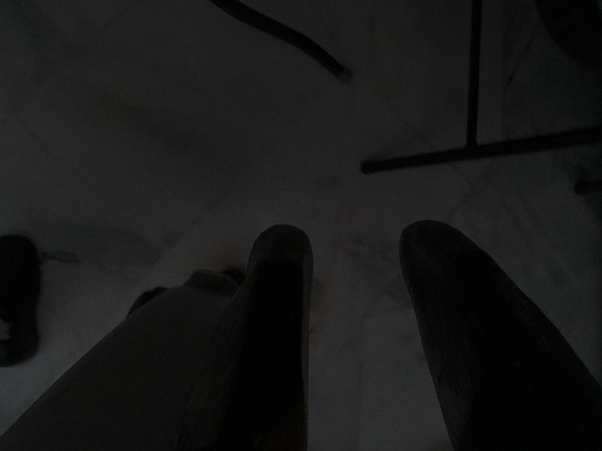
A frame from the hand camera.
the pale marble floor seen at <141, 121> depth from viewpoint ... 0.597 m
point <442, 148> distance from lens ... 0.663 m
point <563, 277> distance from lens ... 0.695 m
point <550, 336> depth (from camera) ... 0.060 m
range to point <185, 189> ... 0.606 m
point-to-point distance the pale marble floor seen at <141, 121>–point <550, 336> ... 0.634 m
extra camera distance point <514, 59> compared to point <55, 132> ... 0.098 m
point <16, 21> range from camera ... 0.574 m
